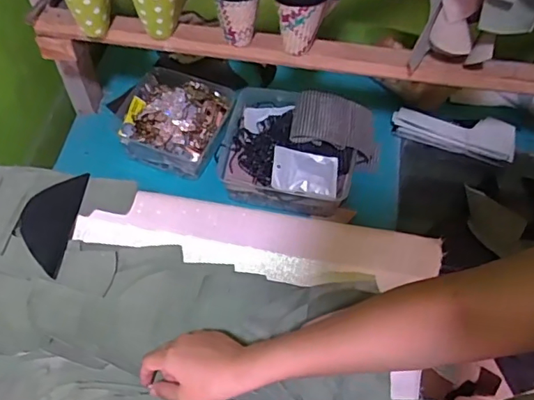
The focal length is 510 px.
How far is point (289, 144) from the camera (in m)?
0.759
